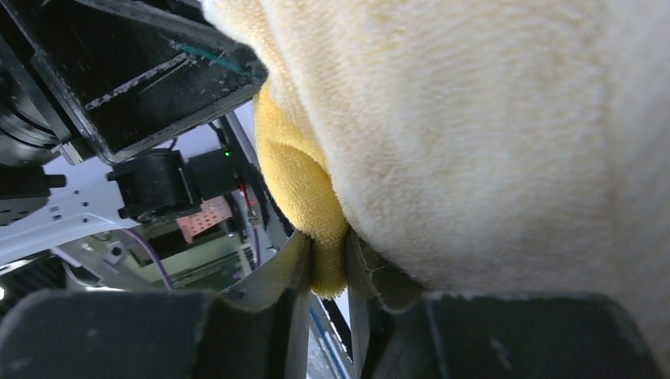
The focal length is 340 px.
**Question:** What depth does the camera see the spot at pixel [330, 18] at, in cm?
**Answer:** Depth: 9.1 cm.

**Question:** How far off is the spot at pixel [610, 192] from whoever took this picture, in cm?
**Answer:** Approximately 6.9 cm.

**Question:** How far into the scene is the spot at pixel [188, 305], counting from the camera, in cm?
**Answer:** Looks like 3.4 cm.

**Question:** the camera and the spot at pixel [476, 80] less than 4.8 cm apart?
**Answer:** No.

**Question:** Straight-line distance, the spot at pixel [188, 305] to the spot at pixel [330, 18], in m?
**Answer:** Estimated: 0.083 m.

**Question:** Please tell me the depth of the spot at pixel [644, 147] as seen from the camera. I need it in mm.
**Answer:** Its depth is about 63 mm.

